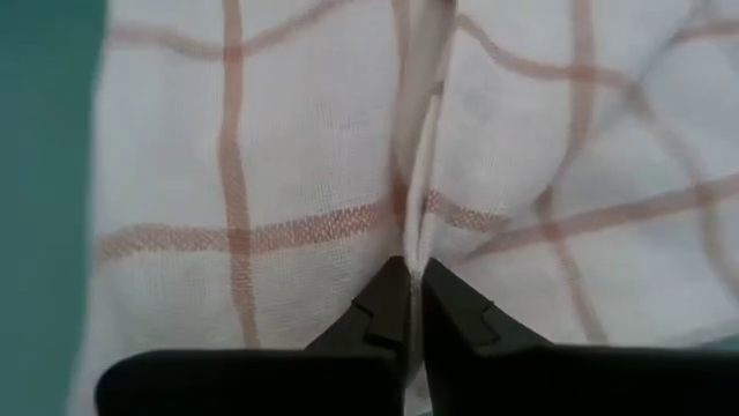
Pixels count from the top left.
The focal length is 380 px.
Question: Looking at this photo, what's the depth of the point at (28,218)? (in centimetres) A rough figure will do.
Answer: 11 cm

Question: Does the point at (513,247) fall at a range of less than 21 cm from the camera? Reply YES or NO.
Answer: YES

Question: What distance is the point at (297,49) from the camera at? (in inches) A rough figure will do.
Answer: 5 in

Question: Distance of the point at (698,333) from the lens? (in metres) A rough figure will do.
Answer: 0.11 m

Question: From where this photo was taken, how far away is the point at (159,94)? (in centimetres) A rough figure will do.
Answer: 12 cm

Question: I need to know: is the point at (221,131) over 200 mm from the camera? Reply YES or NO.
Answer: NO

